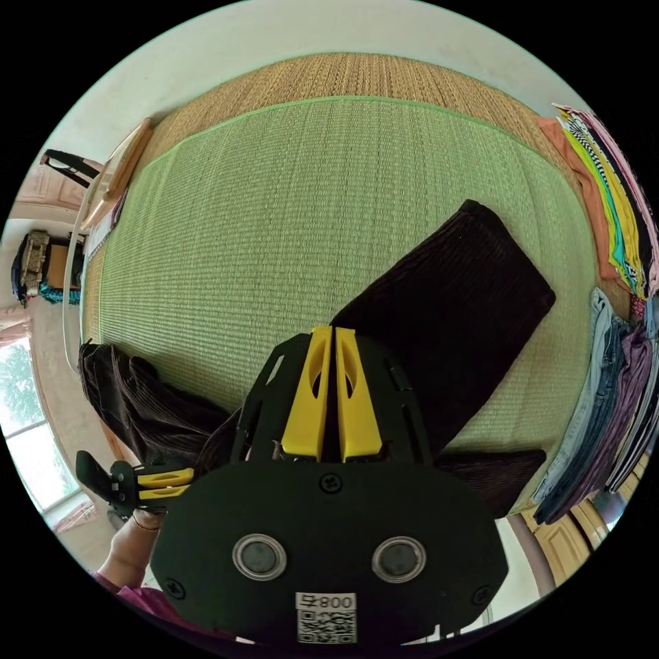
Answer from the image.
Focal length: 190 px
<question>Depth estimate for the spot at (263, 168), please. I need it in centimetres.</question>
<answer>23.7 cm</answer>
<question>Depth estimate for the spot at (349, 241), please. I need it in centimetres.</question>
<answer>23.5 cm</answer>
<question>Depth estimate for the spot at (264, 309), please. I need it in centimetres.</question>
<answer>26.2 cm</answer>
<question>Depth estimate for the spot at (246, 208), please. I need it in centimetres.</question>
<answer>25.0 cm</answer>
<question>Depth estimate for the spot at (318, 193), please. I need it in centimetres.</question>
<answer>23.2 cm</answer>
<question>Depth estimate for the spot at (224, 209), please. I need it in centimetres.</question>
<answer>25.6 cm</answer>
